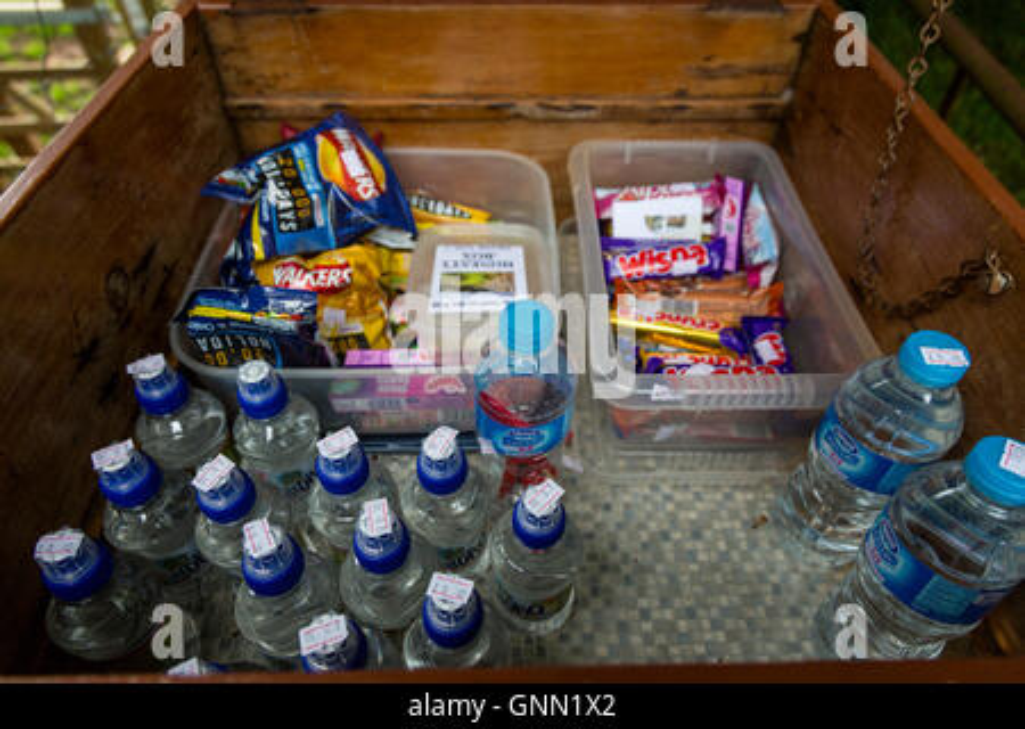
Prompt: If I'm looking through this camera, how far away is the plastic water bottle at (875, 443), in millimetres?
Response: 583 mm

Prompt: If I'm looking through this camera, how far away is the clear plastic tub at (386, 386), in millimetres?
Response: 626 mm

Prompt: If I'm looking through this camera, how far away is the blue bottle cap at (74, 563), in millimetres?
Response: 473 mm

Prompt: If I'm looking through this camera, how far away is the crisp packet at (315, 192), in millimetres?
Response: 728 mm

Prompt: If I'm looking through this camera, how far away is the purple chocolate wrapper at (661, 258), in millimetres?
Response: 768 mm

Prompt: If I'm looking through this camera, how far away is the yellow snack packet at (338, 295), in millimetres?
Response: 696 mm

